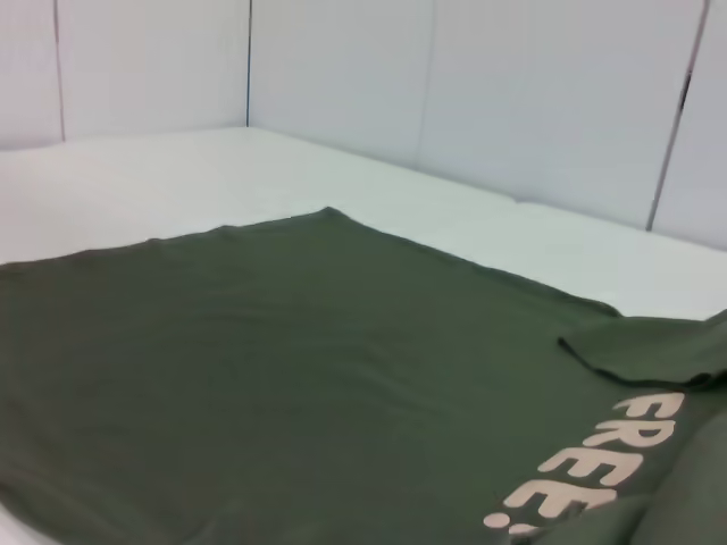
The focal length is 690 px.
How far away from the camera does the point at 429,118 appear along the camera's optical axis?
110.5 cm

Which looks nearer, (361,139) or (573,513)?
(573,513)

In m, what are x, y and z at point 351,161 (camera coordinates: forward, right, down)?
(1.153, -0.006, -0.192)

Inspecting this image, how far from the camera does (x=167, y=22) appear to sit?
113.4cm

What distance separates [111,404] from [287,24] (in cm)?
97.1

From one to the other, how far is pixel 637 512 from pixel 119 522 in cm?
25.8

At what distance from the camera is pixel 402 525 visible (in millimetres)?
341

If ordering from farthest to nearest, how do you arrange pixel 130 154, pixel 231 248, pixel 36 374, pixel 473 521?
pixel 130 154 > pixel 231 248 > pixel 36 374 > pixel 473 521

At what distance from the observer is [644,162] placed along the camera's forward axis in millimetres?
912

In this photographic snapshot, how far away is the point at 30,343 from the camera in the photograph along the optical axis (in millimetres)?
496

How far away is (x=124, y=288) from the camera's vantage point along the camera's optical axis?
0.596 meters

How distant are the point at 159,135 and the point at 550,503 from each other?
3.236 feet

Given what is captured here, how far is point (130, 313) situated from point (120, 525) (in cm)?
24.4

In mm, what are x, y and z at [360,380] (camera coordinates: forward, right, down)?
(484, 4, 73)

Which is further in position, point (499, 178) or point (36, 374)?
point (499, 178)

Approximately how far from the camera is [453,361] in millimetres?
518

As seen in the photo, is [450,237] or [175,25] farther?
[175,25]

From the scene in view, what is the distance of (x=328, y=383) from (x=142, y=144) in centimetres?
76.5

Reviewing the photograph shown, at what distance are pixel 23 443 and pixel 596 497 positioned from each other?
316 mm

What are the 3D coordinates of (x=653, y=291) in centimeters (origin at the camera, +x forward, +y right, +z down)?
(71.3, 30.5, 1.5)

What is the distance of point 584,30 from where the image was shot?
3.014 ft

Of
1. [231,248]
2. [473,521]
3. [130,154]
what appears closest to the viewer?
[473,521]

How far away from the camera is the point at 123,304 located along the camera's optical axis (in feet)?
1.861
